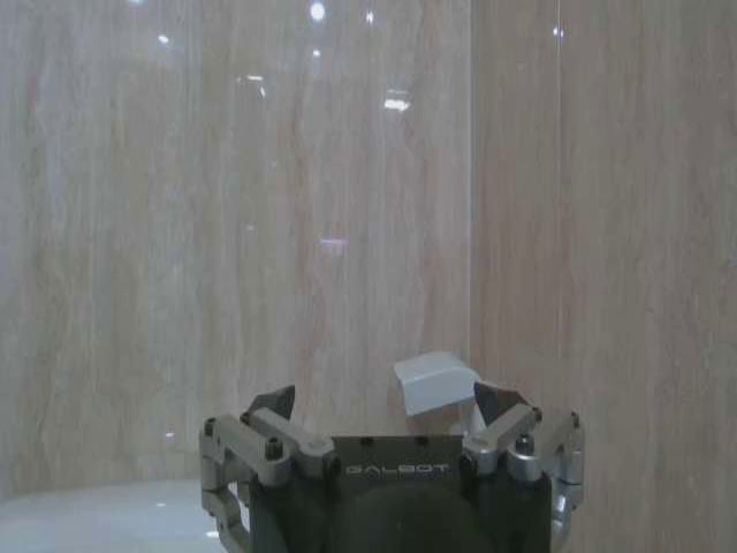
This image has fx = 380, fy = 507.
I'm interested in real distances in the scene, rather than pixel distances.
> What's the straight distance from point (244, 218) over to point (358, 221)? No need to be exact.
18 centimetres
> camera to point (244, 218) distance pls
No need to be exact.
58 centimetres
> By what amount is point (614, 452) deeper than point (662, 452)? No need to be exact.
4 centimetres
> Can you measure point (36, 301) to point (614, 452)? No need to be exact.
74 centimetres
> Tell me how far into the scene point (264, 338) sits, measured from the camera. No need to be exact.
57 centimetres
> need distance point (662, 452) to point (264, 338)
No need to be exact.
49 centimetres
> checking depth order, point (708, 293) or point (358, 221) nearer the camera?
Point (708, 293)
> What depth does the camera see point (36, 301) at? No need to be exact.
54 centimetres
